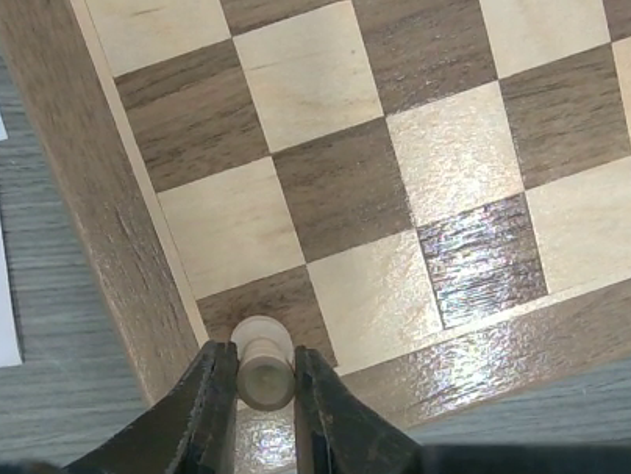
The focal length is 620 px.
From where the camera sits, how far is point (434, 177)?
163mm

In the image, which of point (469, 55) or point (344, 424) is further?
point (469, 55)

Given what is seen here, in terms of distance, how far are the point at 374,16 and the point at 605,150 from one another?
7.1 cm

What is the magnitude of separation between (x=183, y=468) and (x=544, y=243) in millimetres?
126

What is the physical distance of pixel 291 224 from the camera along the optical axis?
16.0cm

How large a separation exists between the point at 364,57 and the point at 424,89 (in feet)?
0.06

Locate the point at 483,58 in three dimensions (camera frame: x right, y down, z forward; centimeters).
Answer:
(4.2, -4.5, 16.1)

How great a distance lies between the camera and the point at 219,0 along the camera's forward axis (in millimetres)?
151

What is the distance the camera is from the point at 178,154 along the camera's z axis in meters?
0.15

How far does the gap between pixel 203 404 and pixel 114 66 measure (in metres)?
0.09

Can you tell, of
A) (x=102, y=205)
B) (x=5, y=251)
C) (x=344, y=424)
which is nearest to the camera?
(x=344, y=424)

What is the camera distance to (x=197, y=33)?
0.15 m

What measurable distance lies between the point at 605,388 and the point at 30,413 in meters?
0.19

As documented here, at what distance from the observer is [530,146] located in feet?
0.54

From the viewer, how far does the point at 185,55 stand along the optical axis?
152 mm

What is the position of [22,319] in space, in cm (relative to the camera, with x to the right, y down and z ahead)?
(-8.8, 2.5, 17.8)

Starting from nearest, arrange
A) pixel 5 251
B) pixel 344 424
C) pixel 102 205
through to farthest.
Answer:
1. pixel 344 424
2. pixel 102 205
3. pixel 5 251

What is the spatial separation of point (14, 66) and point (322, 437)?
0.12 metres

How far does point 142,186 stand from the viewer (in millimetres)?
154

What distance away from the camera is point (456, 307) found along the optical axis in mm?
168

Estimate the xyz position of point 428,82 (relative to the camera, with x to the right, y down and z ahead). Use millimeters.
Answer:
(28, -39, 160)

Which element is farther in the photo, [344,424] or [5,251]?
[5,251]
